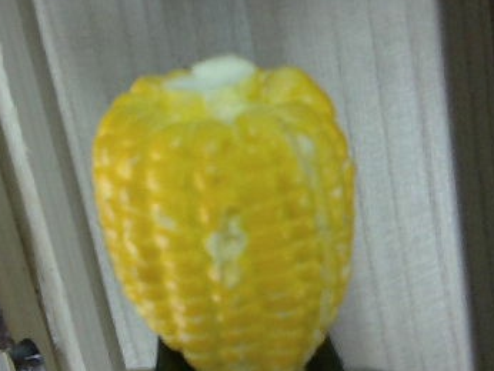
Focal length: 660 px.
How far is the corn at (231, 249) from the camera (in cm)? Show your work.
Physical span ≈ 4.6 cm
Opposite edges: (109, 249), (349, 249)
Span in the image = 349 - 109 = 240 px
Distance = focal length × physical span / span in the image = 660 × 4.6 / 240 = 12.6 cm
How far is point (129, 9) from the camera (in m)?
0.231
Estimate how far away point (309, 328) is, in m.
0.123
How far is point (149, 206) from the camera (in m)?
0.120
